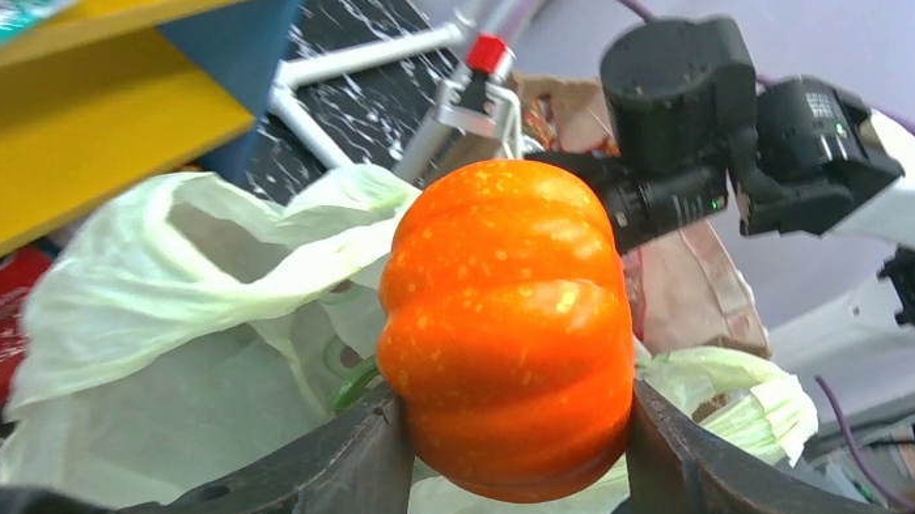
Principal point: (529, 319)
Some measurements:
Estimate the camera-relative 3D coordinates of the orange-red ribbed pumpkin. Units: inches. Axes: x forward, y left, z up.
Answer:
(4.3, 0.1, 0.0)
